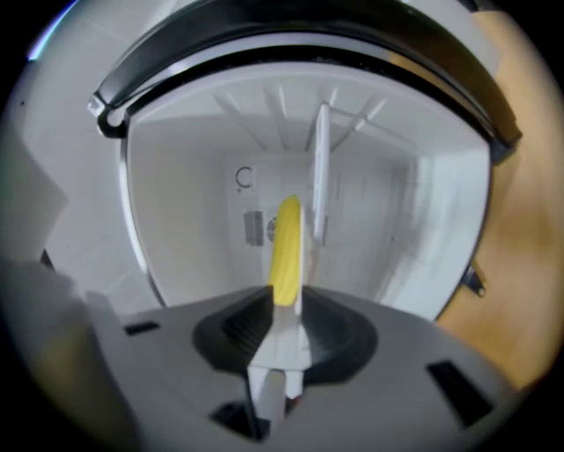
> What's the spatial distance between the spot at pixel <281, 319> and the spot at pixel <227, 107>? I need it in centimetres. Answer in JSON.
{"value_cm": 35.8}
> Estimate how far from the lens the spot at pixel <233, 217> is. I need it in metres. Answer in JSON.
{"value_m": 0.306}
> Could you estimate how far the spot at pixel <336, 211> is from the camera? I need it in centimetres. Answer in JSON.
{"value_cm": 28.3}
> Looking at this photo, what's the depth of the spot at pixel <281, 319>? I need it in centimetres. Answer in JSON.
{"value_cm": 25.8}
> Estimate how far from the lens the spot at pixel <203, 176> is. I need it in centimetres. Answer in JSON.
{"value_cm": 20.7}
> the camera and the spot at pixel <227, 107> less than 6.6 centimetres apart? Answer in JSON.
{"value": false}
